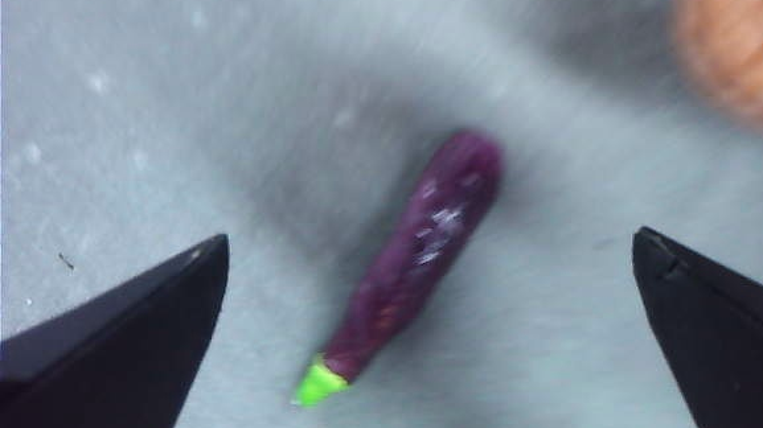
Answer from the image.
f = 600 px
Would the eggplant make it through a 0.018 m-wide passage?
nope
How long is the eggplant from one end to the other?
0.18 m, roughly.
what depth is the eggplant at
I'd estimate 0.32 m.
